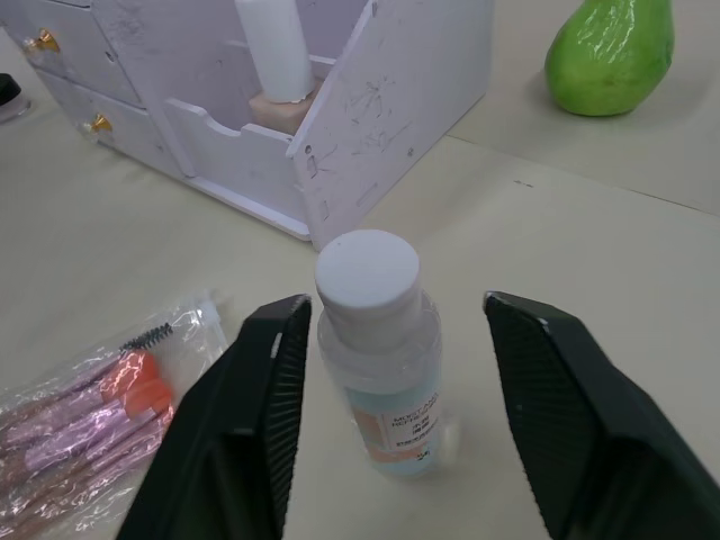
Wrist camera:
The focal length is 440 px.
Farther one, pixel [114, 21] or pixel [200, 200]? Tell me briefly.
Farther: pixel [200, 200]
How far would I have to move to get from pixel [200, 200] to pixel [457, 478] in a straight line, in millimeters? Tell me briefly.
They're about 235 mm apart.
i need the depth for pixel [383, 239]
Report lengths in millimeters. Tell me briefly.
104 mm, roughly.
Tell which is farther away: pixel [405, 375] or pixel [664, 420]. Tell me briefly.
Looks like pixel [405, 375].
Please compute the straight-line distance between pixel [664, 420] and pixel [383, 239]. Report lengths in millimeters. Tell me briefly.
Around 63 mm, point to point.
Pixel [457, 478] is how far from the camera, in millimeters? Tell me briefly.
Roughly 151 mm from the viewpoint.
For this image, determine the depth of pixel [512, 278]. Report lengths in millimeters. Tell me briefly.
I'd estimate 212 mm.
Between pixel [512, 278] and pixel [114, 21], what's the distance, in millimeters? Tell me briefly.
It's about 236 mm.
